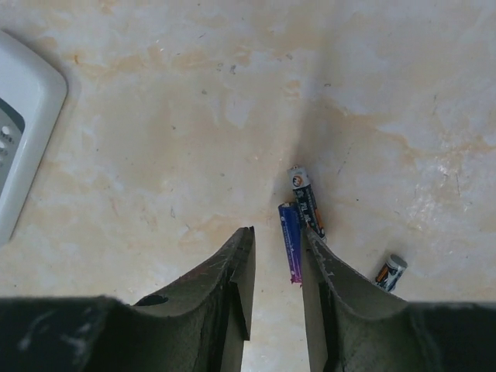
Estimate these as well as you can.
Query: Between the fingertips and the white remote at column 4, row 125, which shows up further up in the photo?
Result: the white remote at column 4, row 125
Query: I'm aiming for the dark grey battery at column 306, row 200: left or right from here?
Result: right
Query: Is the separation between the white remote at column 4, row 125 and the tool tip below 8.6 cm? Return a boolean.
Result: false
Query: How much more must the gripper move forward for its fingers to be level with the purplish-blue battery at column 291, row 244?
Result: about 0.9 cm
